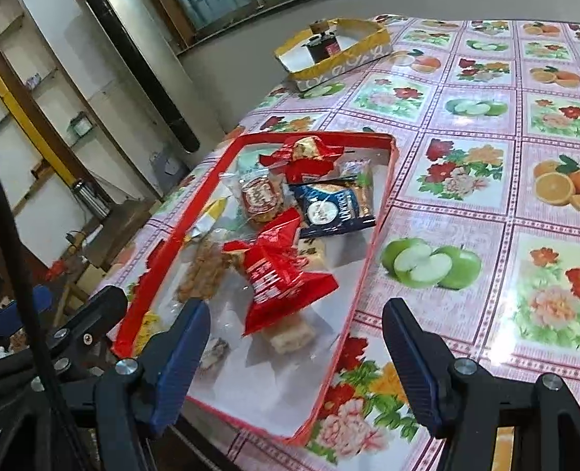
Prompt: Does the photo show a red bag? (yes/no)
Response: Yes.

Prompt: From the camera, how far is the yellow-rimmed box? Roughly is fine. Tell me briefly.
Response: It's about 0.45 meters away.

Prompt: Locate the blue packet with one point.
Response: (332, 207)

